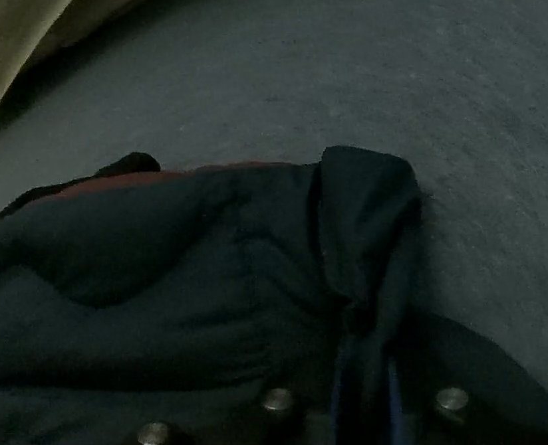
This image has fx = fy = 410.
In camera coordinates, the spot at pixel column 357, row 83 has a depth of 190 millimeters.
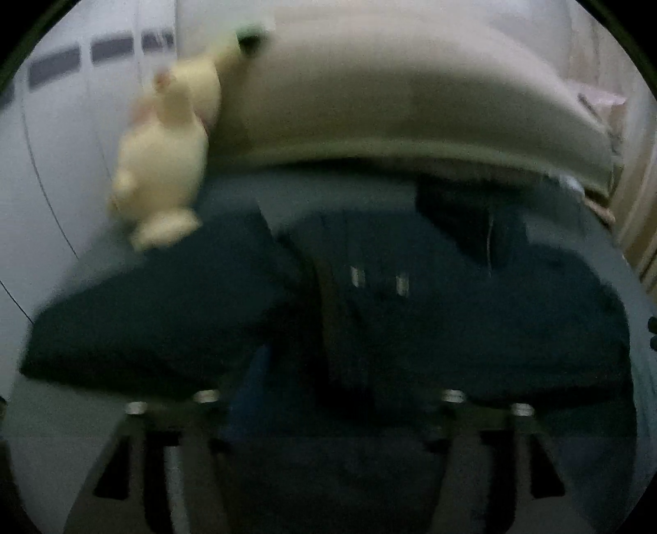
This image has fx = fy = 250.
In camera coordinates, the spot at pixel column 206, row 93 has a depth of 293 millimeters.
